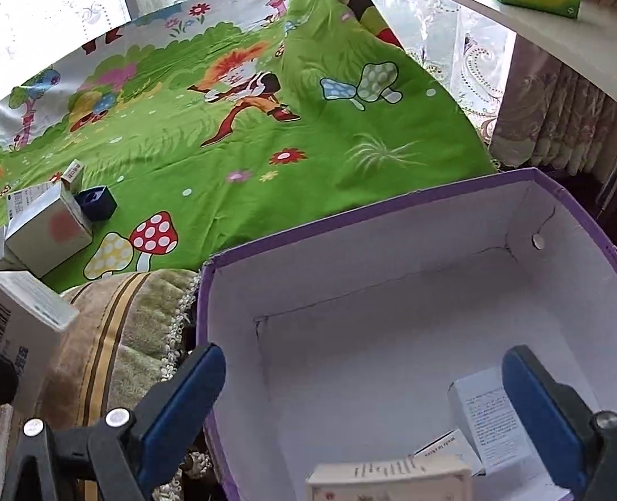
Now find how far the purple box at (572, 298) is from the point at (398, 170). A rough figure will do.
approximately 20 centimeters
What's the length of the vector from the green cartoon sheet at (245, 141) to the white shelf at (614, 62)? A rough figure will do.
approximately 43 centimeters
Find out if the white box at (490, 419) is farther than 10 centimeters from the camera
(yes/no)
yes
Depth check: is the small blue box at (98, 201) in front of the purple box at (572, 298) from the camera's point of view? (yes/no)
no
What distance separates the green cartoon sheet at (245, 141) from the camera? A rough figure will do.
approximately 37 centimeters
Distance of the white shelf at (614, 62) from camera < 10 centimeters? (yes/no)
no
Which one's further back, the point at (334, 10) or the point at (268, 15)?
the point at (268, 15)
